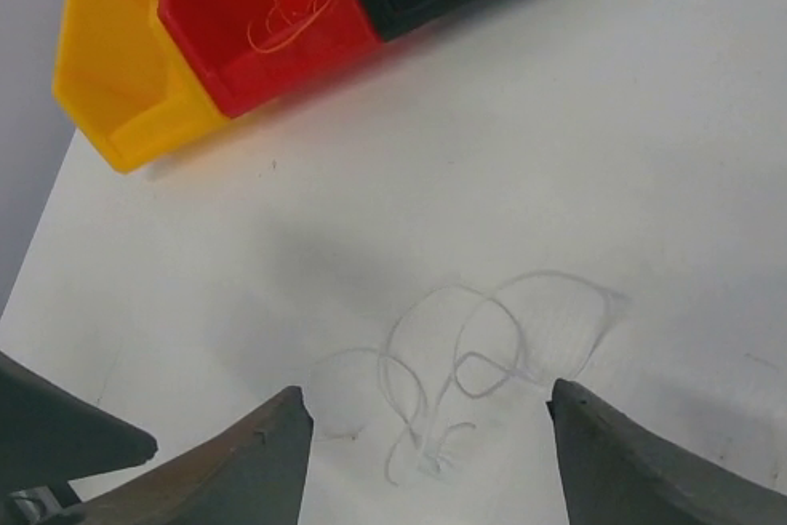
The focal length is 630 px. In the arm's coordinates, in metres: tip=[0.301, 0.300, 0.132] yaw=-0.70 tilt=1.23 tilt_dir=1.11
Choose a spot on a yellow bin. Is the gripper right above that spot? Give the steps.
Yellow bin: pixel (127, 87)
Where the gripper would land: (604, 437)
Offset right in the image ≈ -0.319 m
Offset up in the image ≈ 0.267 m
Image right, in the arm's axes = (cos(yaw), sin(yaw)) = (cos(-0.70), sin(-0.70)) = (0.765, -0.644)
Image up, in the arm's axes = (-sin(yaw), cos(yaw)) = (0.644, 0.765)
Move = offset right * image right + offset up * image up = -0.319 * (0.765, -0.644) + 0.267 * (0.644, 0.765) = (-0.072, 0.410) m
Target = tip + move = (0.301, 0.300) + (-0.072, 0.410) = (0.229, 0.710) m
Distance to move = sqrt((-0.072)^2 + 0.410^2) = 0.416 m
Lined up (within 0.02 m)? 0.416 >= 0.02, so no
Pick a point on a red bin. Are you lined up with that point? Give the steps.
Red bin: pixel (259, 7)
Where the gripper would land: (604, 437)
Offset right in the image ≈ -0.194 m
Offset up in the image ≈ 0.283 m
Image right, in the arm's axes = (cos(yaw), sin(yaw)) = (cos(-0.70), sin(-0.70)) = (0.765, -0.644)
Image up, in the arm's axes = (-sin(yaw), cos(yaw)) = (0.644, 0.765)
Move = offset right * image right + offset up * image up = -0.194 * (0.765, -0.644) + 0.283 * (0.644, 0.765) = (0.034, 0.341) m
Target = tip + move = (0.301, 0.300) + (0.034, 0.341) = (0.335, 0.641) m
Distance to move = sqrt(0.034^2 + 0.341^2) = 0.343 m
Lined up (within 0.02 m)? 0.343 >= 0.02, so no
